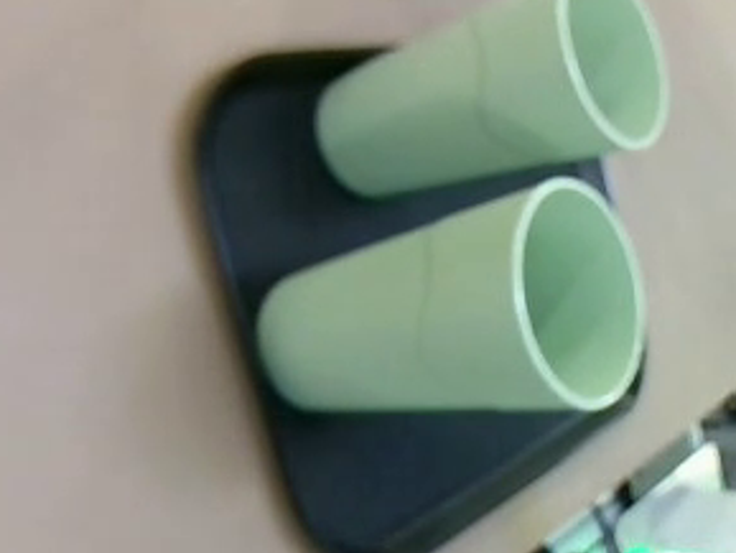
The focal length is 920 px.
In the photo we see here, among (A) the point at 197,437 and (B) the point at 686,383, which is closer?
(A) the point at 197,437

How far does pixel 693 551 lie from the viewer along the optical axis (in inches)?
33.44

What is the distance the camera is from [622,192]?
682 mm

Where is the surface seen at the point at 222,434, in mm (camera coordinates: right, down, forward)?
(-66, 69, 408)

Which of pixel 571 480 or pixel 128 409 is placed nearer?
pixel 128 409

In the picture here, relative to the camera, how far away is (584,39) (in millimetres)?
425

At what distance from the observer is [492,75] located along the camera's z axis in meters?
0.380

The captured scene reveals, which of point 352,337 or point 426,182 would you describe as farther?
point 426,182

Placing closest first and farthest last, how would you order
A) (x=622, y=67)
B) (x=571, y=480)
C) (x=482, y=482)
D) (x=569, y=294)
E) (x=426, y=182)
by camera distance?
(x=569, y=294), (x=622, y=67), (x=426, y=182), (x=482, y=482), (x=571, y=480)

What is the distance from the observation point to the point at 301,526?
16.86 inches

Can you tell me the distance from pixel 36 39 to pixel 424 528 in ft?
1.012

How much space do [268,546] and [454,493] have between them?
0.130 metres

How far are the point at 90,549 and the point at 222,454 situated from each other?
0.253ft

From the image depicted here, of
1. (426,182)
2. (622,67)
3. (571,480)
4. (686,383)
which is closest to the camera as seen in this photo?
(622,67)

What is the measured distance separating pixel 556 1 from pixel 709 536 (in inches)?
26.54

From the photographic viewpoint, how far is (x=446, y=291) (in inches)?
12.97

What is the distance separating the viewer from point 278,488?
16.70 inches

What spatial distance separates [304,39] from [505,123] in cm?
14.4

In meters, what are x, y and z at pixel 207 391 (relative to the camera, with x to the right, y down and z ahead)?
(-0.072, 0.049, 0.407)

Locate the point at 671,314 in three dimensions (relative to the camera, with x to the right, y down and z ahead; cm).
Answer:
(24.1, 2.8, 71.2)

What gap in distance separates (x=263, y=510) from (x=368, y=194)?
0.561ft

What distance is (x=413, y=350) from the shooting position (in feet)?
1.137

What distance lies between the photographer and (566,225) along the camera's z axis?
0.369 m
